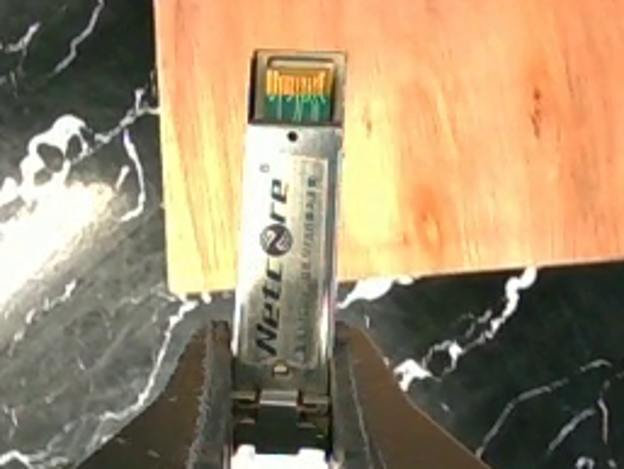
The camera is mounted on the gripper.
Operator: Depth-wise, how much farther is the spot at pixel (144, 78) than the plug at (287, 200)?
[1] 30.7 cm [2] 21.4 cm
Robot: 1
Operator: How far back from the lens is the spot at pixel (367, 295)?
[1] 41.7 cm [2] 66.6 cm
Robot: 1
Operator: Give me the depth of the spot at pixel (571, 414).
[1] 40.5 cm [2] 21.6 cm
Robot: 1
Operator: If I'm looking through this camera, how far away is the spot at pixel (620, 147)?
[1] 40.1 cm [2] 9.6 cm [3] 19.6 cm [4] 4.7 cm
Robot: 1
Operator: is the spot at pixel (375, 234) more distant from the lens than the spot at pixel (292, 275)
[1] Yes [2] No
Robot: 1
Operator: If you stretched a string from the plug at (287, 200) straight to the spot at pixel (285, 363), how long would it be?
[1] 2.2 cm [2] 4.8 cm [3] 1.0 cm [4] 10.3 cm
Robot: 1
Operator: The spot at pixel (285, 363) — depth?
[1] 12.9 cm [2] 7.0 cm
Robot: 1
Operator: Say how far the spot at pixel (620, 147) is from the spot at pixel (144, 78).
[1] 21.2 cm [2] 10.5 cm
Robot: 1
